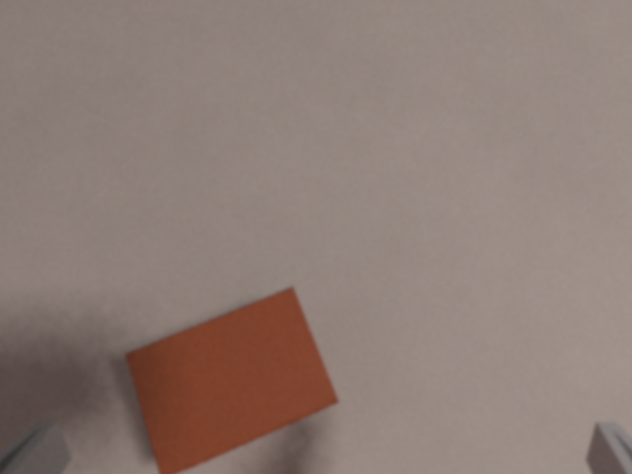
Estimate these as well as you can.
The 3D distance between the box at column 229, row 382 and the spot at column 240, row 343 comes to 1.4 cm.
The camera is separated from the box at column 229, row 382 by 17.5 cm.
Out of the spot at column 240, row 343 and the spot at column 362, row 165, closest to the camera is the spot at column 240, row 343.
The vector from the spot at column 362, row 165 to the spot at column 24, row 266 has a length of 17.1 cm.
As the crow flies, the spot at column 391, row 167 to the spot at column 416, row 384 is 11.0 cm.
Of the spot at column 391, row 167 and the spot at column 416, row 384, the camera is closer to the spot at column 416, row 384.
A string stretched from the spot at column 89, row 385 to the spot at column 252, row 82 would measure 17.2 cm.
